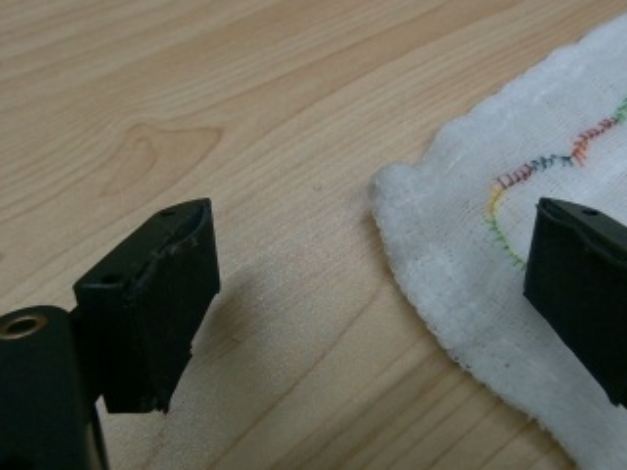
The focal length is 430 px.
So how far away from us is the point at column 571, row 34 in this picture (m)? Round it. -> 0.15
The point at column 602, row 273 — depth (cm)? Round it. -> 7
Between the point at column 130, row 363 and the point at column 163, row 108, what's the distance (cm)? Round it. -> 9
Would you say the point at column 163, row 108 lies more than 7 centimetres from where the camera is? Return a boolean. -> true
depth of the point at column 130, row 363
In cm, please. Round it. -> 7
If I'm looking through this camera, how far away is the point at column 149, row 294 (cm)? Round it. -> 7
